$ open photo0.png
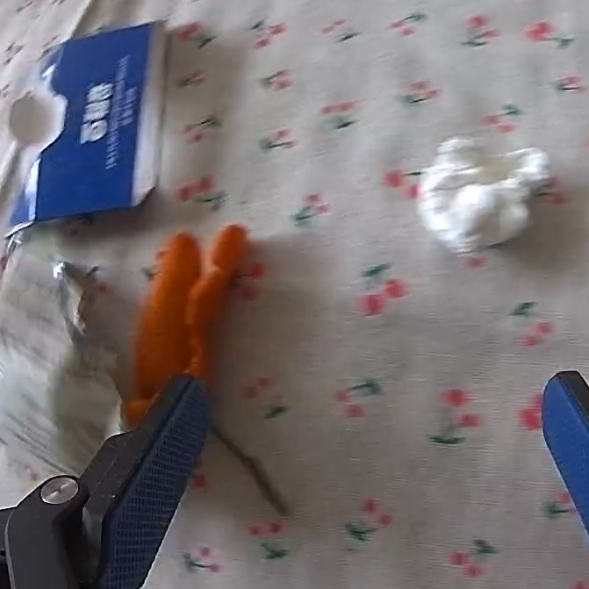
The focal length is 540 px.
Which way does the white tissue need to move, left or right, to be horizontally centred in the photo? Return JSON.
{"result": "left"}
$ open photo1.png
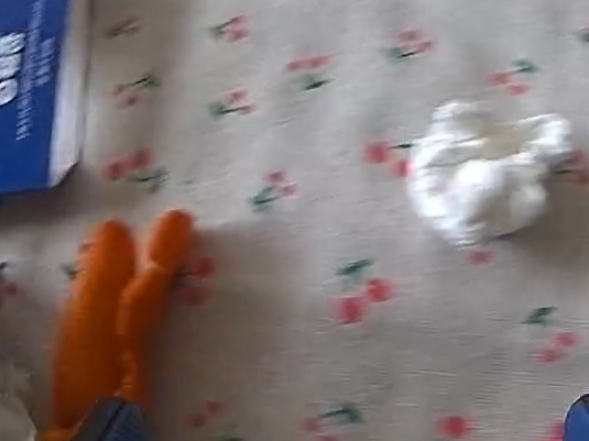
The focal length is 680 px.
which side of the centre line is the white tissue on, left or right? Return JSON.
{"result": "right"}
